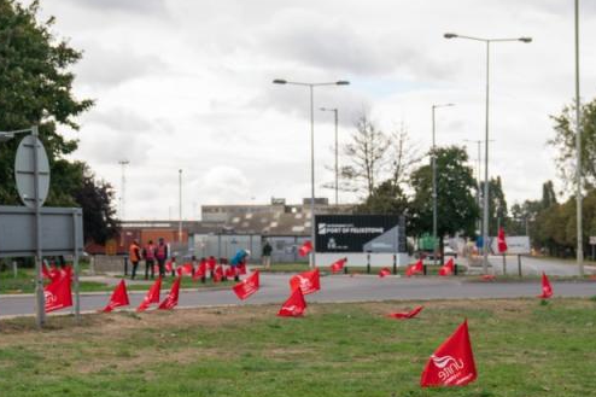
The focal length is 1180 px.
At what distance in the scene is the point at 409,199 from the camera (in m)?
78.9

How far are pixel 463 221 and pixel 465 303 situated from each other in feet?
167

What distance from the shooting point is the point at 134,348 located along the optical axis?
17.6 metres

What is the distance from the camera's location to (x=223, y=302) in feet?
98.5

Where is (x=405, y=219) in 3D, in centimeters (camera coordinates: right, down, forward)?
(669, 127, 7311)

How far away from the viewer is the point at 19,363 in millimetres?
14893

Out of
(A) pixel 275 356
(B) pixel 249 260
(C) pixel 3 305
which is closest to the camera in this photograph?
(A) pixel 275 356

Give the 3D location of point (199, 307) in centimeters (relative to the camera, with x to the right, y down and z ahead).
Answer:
(-225, 248, 2690)

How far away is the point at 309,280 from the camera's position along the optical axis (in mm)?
28517

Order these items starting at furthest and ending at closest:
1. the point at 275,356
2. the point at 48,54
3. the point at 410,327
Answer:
the point at 48,54
the point at 410,327
the point at 275,356

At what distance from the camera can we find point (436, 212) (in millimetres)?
70888

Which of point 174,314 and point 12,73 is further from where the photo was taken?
point 12,73

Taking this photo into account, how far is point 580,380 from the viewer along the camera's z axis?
44.5ft

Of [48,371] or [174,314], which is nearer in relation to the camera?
[48,371]

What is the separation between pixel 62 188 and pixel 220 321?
26311 millimetres

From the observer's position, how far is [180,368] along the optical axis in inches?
585

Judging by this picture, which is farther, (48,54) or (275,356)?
(48,54)

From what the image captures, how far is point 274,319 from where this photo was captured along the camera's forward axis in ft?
77.1

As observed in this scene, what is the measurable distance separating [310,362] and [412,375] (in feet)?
7.21

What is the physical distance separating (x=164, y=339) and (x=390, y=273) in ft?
134

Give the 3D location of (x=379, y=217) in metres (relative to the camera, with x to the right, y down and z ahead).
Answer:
(4.45, 1.05, 64.50)

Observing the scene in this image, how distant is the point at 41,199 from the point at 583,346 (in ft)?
28.9

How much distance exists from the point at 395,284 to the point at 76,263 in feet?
77.8
